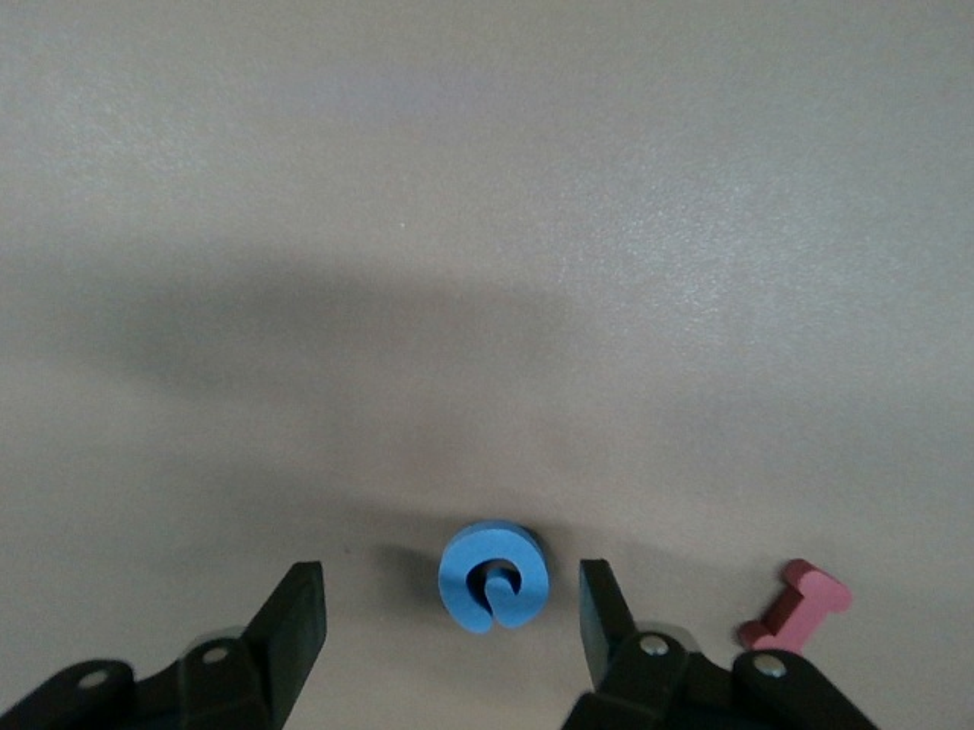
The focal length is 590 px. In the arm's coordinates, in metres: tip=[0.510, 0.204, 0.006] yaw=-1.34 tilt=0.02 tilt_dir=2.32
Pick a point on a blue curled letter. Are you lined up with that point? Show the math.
Blue curled letter: at (493, 575)
Spot straight below the gripper: (452, 575)
Gap right in the image: about 0.011 m
Gap up in the image: about 0.000 m
Image right, in the arm's axes = (cos(yaw), sin(yaw)) = (cos(-1.34), sin(-1.34)) = (0.229, -0.973)
Image up, in the arm's axes = (-sin(yaw), cos(yaw)) = (0.973, 0.229)
Move = gap right * image right + gap up * image up = 0.011 * (0.229, -0.973) + 0.000 * (0.973, 0.229) = (0.003, -0.011) m
Goal = tip + move = (0.510, 0.204) + (0.003, -0.011) = (0.513, 0.193) m
Length of the move = sqrt(0.003^2 + (-0.011)^2) = 0.011 m
Lined up (within 0.02 m)? 0.011 < 0.02, so yes
